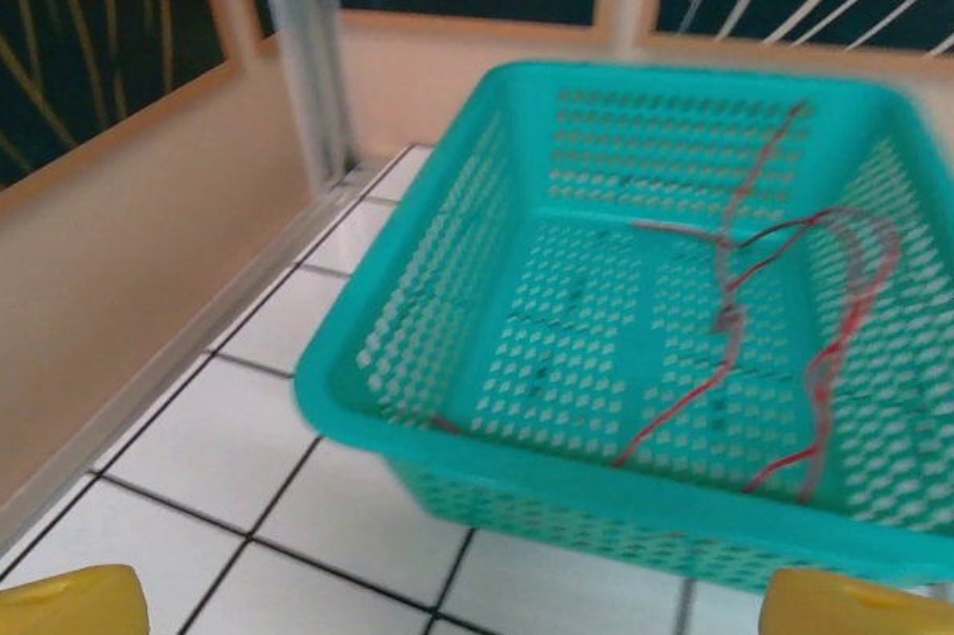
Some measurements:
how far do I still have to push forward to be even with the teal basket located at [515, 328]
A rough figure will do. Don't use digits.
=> thirty centimetres
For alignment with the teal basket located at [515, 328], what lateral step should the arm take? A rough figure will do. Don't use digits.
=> right by four centimetres
